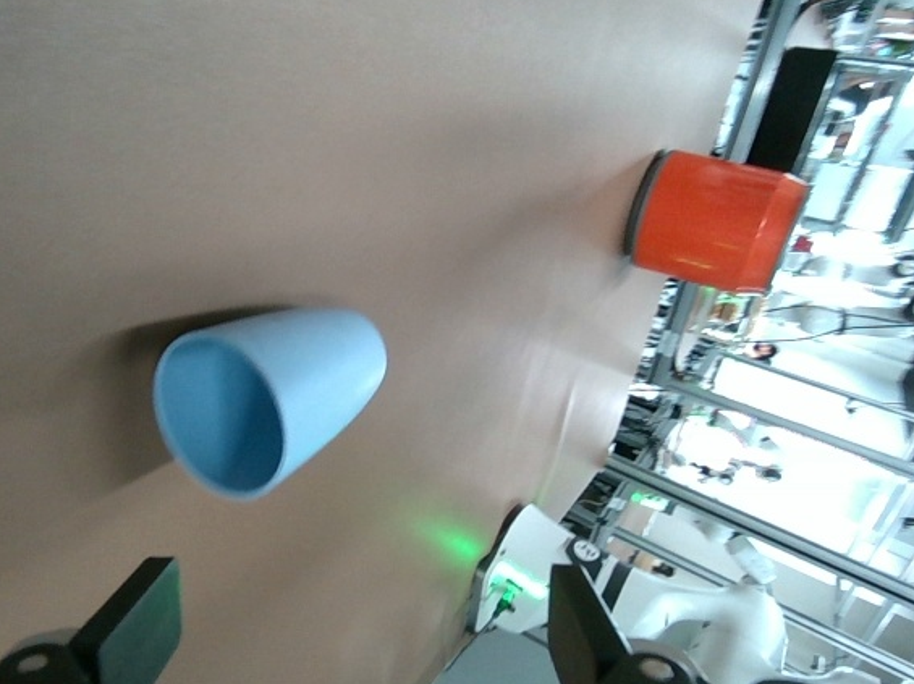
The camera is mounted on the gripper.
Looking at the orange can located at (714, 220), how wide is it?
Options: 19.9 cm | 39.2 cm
19.9 cm
